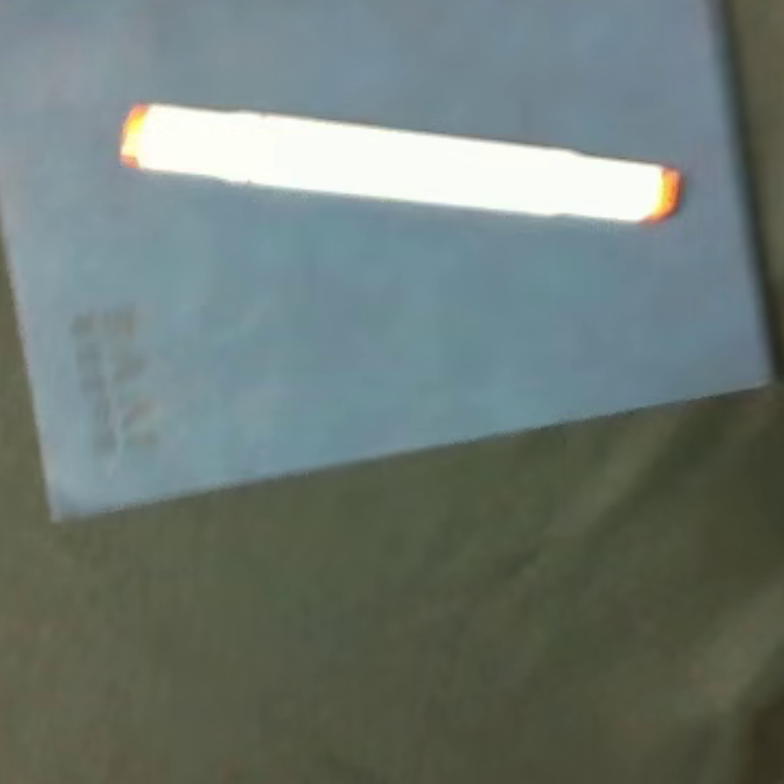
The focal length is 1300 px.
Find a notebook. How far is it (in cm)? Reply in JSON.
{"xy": [227, 328], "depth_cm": 37.5}
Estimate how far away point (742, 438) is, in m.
0.392
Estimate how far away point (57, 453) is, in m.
0.378
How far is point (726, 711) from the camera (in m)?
0.395
